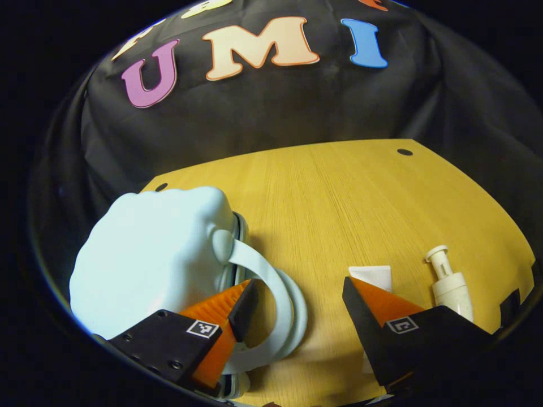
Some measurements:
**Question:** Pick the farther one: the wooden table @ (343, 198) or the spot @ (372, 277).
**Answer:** the wooden table

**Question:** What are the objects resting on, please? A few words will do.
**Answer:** A yellowish wooden tabletop

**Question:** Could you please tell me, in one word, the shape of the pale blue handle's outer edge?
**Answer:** Curved

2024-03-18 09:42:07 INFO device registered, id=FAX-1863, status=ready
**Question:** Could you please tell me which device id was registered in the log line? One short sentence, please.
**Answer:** The registered device id is FAX-1863.

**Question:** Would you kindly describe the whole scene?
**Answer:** A wide-angle view shows two black and orange gripper fingers reaching over a yellowish wooden surface. A pale blue object with a curved handle is on the left, and small white items, one with a pump-like top, are on the right. Behind them hangs a dark cloth with colourful letters on it.

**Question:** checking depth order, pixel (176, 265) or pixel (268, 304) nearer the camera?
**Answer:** pixel (176, 265)

